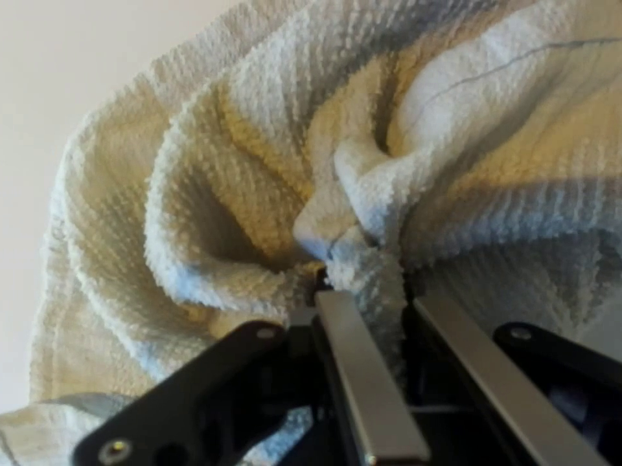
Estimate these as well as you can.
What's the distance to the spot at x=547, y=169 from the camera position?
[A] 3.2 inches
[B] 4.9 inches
[B] 4.9 inches
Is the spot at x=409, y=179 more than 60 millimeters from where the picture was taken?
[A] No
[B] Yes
[B] Yes
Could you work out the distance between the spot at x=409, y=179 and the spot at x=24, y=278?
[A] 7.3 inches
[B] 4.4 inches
[A] 7.3 inches
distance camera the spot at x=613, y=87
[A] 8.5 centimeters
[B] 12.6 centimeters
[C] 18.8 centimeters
[B] 12.6 centimeters
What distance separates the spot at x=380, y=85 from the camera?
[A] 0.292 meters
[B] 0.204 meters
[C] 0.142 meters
[C] 0.142 meters
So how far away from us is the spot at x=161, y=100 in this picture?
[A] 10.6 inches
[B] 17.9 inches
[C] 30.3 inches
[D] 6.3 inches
[D] 6.3 inches
